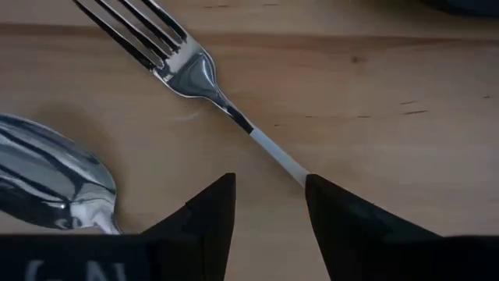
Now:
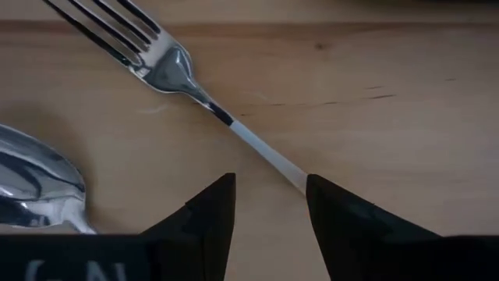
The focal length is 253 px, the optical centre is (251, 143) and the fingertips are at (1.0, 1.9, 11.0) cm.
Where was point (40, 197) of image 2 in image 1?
[73, 199]
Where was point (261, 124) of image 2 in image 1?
[287, 134]
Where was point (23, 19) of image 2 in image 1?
[57, 22]
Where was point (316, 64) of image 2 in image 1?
[350, 77]
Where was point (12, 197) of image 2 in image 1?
[47, 199]
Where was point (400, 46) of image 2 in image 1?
[437, 62]
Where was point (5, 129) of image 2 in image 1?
[42, 129]
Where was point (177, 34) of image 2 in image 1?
[208, 43]
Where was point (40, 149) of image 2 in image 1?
[75, 151]
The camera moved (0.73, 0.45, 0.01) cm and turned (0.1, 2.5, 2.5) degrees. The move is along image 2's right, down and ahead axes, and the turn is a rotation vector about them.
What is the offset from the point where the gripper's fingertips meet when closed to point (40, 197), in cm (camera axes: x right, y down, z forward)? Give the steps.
In image 1: (73, 199)
Lens distortion: small
Corrected for the turn = (73, 199) rotated by (-0.1, -2.5, -2.5) degrees = (59, 210)
Shift in x = 59 - 40 = 19 px
Pixels from centre = 59 - 251 = -192 px
Depth = (focal length · move right - pixels from centre · move ahead) / shift = (253 · 0.73 - (-192) · 0.01) / 19 = (184.69 - (-1.92)) / 19 = 186.61 / 19 = 9.8 cm
Right of the camera = (x - centre x) · depth / focal length = (40 - 251) · 9.8 / 253 = -8.2 cm
Down from the camera = (y - centre y) · depth / focal length = (197 - 143) · 9.8 / 253 = 2.1 cm
Offset = (right, down, depth) - fingertips = (-8.2, 2.1, 9.8) - (1.0, 1.9, 11.0) = (-9.2, 0.2, -1.2) cm
If I closed now, would that point be between the fingertips? no
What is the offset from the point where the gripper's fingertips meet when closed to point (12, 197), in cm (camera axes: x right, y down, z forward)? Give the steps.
In image 1: (47, 199)
Lens distortion: small
Corrected for the turn = (47, 199) rotated by (-0.1, -2.5, -2.5) degrees = (31, 211)
Shift in x = 31 - 12 = 19 px
Pixels from centre = 31 - 251 = -220 px
Depth = (focal length · move right - pixels from centre · move ahead) / shift = (253 · 0.73 - (-220) · 0.01) / 19 = (184.69 - (-2.2)) / 19 = 186.89 / 19 = 9.8 cm
Right of the camera = (x - centre x) · depth / focal length = (12 - 251) · 9.8 / 253 = -9.3 cm
Down from the camera = (y - centre y) · depth / focal length = (197 - 143) · 9.8 / 253 = 2.1 cm
Offset = (right, down, depth) - fingertips = (-9.3, 2.1, 9.8) - (1.0, 1.9, 11.0) = (-10.3, 0.2, -1.2) cm
If I closed now, would that point be between the fingertips? no
